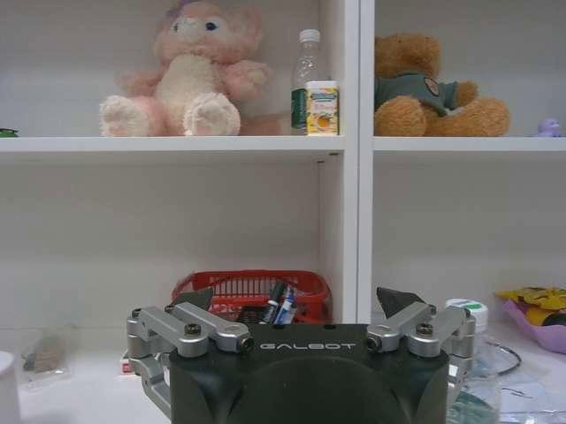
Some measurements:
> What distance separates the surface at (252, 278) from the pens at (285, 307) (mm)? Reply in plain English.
approx 251 millimetres
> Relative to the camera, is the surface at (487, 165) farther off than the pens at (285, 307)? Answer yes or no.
Yes.
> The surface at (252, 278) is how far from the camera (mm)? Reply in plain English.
Its depth is about 687 millimetres.
